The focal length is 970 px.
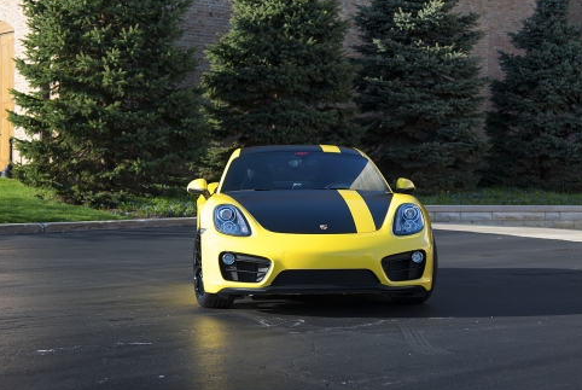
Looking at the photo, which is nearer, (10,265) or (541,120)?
(10,265)

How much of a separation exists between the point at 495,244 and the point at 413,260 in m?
7.62

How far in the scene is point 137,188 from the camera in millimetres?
21073

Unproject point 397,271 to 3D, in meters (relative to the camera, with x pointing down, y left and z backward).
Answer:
(0.62, -0.87, -7.86)

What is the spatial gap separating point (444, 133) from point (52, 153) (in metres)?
10.1

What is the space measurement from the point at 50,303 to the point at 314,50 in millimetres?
15418

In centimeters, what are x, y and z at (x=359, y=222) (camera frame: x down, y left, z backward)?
(23, -56, -791)

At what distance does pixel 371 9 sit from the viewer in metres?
26.3

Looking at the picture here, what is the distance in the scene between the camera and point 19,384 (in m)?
5.50

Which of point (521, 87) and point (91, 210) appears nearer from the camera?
point (91, 210)

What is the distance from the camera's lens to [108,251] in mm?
13393

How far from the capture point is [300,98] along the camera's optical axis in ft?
79.1

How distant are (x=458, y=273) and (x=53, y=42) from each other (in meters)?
11.9

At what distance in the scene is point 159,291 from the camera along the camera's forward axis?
30.8 ft

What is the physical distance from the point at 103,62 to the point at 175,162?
257 centimetres

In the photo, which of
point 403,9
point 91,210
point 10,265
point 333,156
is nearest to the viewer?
point 333,156

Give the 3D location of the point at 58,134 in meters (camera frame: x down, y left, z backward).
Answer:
(-1.30, 4.98, -20.87)

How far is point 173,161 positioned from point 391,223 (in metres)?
13.0

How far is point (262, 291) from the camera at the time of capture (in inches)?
302

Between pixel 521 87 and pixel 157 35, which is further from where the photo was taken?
pixel 521 87

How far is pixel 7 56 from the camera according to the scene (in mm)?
27198

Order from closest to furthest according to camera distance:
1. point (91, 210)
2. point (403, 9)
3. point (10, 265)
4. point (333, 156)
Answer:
point (333, 156)
point (10, 265)
point (91, 210)
point (403, 9)

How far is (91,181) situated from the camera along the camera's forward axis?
20.6 meters
